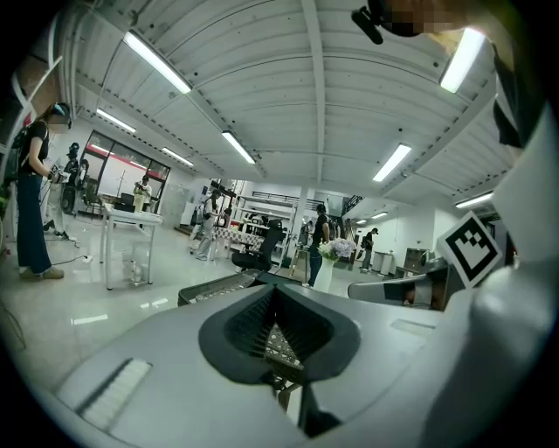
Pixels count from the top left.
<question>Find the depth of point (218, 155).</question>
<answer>3.68 m</answer>
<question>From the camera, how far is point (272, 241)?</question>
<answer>1.92 m</answer>
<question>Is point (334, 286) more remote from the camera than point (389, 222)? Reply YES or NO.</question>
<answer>NO</answer>
